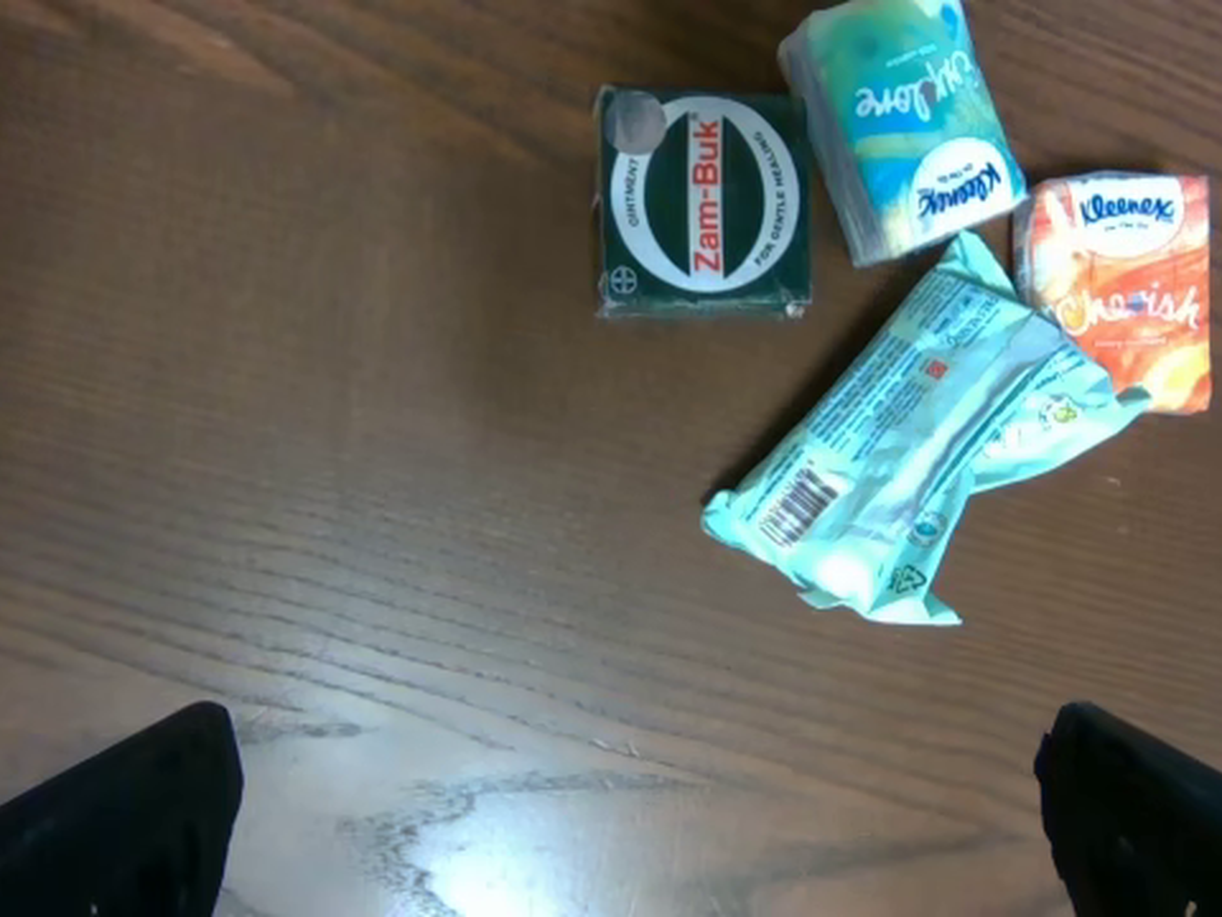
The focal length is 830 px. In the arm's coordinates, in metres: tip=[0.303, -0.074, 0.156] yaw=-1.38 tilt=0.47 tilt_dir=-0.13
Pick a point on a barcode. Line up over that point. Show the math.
Barcode: at (813, 495)
Going straight down, the gripper lands at: (545, 562)
Offset right in the picture: about 0.076 m
Offset up in the picture: about 0.023 m
Picture right, in the arm's axes = (cos(yaw), sin(yaw)) = (cos(-1.38), sin(-1.38)) = (0.190, -0.982)
Picture up, in the arm's axes = (-sin(yaw), cos(yaw)) = (0.982, 0.190)
Move = offset right * picture right + offset up * picture up = 0.076 * (0.190, -0.982) + 0.023 * (0.982, 0.190) = (0.037, -0.070) m
Target = tip + move = (0.303, -0.074) + (0.037, -0.070) = (0.340, -0.144) m
Length of the move = sqrt(0.037^2 + (-0.070)^2) = 0.079 m
Already lined up (within 0.02 m)? 0.079 >= 0.02, so no
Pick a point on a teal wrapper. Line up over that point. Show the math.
Teal wrapper: at (971, 403)
Going straight down, the gripper lands at: (545, 562)
Offset right in the picture: about 0.121 m
Offset up in the picture: about 0.050 m
Picture right, in the arm's axes = (cos(yaw), sin(yaw)) = (cos(-1.38), sin(-1.38)) = (0.190, -0.982)
Picture up, in the arm's axes = (-sin(yaw), cos(yaw)) = (0.982, 0.190)
Move = offset right * picture right + offset up * picture up = 0.121 * (0.190, -0.982) + 0.050 * (0.982, 0.190) = (0.072, -0.109) m
Target = tip + move = (0.303, -0.074) + (0.072, -0.109) = (0.375, -0.183) m
Length of the move = sqrt(0.072^2 + (-0.109)^2) = 0.131 m
Already lined up (within 0.02 m)? 0.131 >= 0.02, so no
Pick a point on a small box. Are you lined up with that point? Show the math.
Small box: at (706, 154)
Going straight down, the gripper lands at: (545, 562)
Offset right in the picture: about 0.043 m
Offset up in the picture: about 0.121 m
Picture right, in the arm's axes = (cos(yaw), sin(yaw)) = (cos(-1.38), sin(-1.38)) = (0.190, -0.982)
Picture up, in the arm's axes = (-sin(yaw), cos(yaw)) = (0.982, 0.190)
Move = offset right * picture right + offset up * picture up = 0.043 * (0.190, -0.982) + 0.121 * (0.982, 0.190) = (0.127, -0.019) m
Target = tip + move = (0.303, -0.074) + (0.127, -0.019) = (0.430, -0.093) m
Length of the move = sqrt(0.127^2 + (-0.019)^2) = 0.128 m
Lined up (within 0.02 m)? 0.128 >= 0.02, so no
